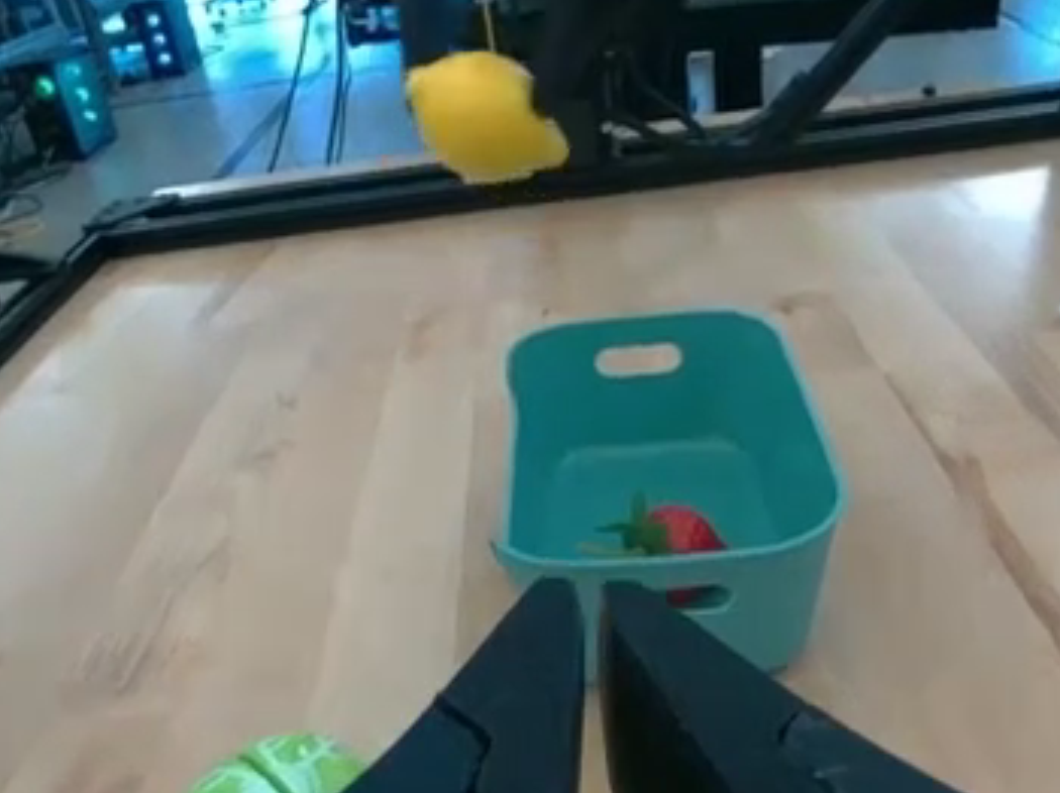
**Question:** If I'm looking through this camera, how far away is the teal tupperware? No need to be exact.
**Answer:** 41 centimetres

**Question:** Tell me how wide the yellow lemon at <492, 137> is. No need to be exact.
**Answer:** 4 centimetres

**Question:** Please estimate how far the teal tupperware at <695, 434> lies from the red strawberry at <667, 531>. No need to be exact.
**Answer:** 10 centimetres

